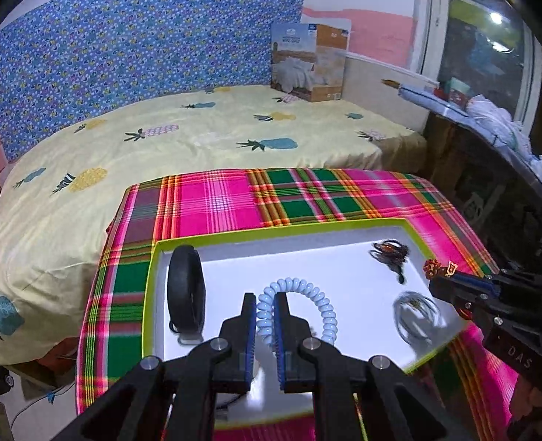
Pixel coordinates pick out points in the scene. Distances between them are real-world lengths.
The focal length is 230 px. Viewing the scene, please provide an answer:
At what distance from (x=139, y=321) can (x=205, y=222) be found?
134mm

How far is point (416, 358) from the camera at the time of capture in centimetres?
14.4

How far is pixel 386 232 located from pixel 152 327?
263mm

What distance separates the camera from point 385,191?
13.71 inches

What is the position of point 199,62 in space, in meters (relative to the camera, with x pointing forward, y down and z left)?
(1.023, -0.918, 0.396)

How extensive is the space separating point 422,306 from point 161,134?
807 millimetres

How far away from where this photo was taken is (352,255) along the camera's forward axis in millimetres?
234

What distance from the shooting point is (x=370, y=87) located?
3.757 feet

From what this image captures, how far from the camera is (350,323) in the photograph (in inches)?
6.84

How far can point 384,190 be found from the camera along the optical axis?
1.154ft

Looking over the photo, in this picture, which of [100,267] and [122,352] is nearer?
[122,352]

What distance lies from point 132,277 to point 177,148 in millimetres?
475

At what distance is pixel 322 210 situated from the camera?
0.951 feet

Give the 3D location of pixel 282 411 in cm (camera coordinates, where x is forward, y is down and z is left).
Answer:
(11.5, 13.1, -0.9)

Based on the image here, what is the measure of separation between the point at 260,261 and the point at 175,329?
102 mm

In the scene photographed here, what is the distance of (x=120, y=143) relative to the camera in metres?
0.601

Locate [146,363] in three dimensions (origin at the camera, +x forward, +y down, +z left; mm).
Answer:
(56, 47, 42)

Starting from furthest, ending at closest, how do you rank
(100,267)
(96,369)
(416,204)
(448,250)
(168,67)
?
1. (168,67)
2. (416,204)
3. (448,250)
4. (100,267)
5. (96,369)

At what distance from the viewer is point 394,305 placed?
189mm

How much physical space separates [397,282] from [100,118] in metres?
1.270

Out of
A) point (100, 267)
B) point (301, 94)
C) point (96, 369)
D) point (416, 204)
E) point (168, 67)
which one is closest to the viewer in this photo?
point (96, 369)

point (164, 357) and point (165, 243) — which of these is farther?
point (165, 243)
